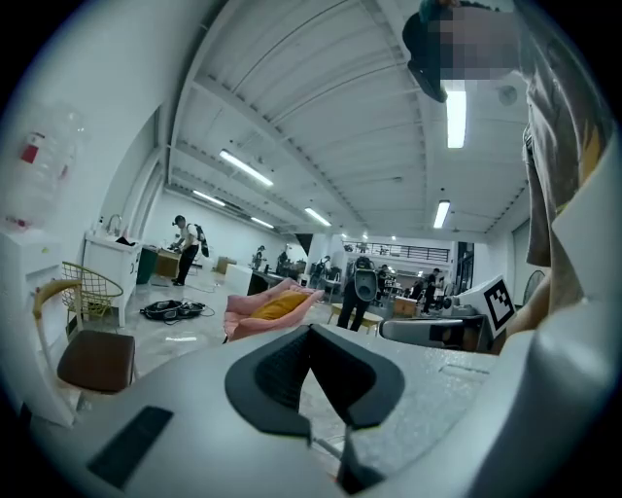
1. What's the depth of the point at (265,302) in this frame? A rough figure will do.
Roughly 56 in
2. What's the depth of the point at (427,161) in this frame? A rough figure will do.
Roughly 65 in
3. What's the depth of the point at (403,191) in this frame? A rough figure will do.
Roughly 111 in
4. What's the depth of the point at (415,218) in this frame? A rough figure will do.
Roughly 147 in
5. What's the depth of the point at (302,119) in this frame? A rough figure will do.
Roughly 69 in
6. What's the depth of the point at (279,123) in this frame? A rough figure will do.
Roughly 73 in
